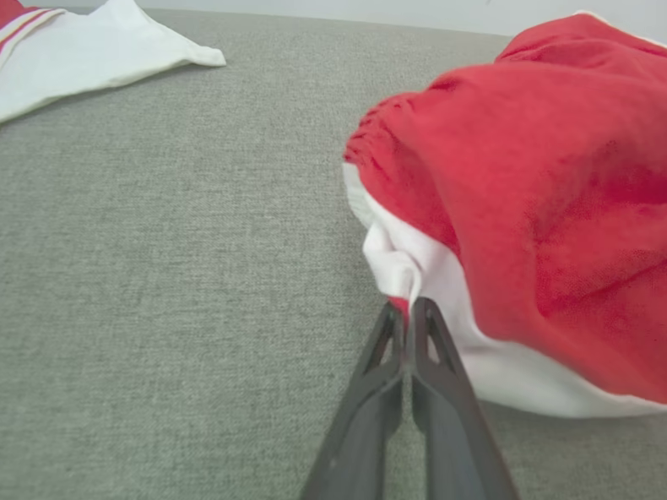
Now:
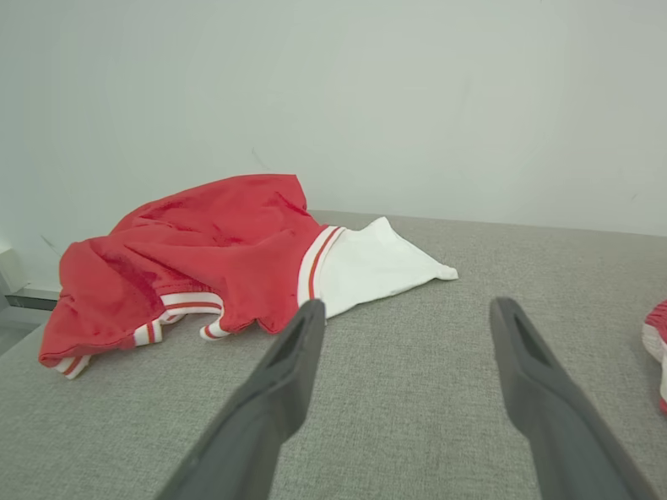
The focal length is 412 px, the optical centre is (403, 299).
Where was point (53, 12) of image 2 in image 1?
out of view
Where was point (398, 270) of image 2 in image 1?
[132, 56]
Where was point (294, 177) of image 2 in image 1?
out of view
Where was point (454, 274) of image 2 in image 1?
[219, 57]
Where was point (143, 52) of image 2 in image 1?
out of view
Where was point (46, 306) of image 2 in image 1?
out of view
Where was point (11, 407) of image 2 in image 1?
out of view
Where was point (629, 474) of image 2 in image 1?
on the gripper
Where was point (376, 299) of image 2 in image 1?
[84, 91]
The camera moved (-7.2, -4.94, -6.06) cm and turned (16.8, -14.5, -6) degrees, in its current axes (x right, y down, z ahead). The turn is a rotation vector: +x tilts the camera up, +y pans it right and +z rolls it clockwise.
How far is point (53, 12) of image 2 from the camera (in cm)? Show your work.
In image 1: out of view, so can't triangulate
Depth ≈ 56.7 cm
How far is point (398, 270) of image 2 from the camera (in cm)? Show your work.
In image 1: (132, 56)
Lens distortion: too large to triangulate
Depth ≈ 34.3 cm
